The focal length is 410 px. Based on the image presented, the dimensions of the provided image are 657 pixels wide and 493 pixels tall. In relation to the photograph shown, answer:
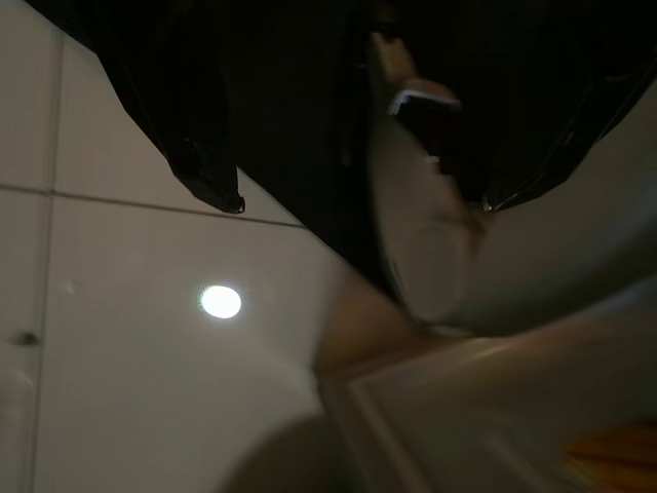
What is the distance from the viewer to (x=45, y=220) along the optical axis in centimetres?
45.1

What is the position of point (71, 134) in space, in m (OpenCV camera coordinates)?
(-0.281, -0.130, 0.438)

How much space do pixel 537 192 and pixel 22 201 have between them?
51.9 cm

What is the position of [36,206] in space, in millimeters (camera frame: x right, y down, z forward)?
(-324, -51, 445)

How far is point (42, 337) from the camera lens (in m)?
0.475

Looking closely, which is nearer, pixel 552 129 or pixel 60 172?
pixel 552 129

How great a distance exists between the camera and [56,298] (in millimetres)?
474

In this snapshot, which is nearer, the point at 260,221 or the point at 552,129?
the point at 552,129

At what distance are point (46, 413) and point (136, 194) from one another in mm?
296

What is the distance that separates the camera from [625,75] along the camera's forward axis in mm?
66

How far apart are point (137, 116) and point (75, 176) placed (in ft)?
1.495

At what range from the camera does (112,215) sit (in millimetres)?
471

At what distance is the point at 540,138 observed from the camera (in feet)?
0.275

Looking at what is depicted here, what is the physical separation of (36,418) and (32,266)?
0.634 feet

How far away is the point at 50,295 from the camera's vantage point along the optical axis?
470 mm

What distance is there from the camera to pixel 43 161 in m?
0.437

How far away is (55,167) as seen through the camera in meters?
0.442

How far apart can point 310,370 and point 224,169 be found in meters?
0.522

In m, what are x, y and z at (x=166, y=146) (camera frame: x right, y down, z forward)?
(-0.031, -0.021, 0.078)

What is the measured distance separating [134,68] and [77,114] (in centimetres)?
45.8
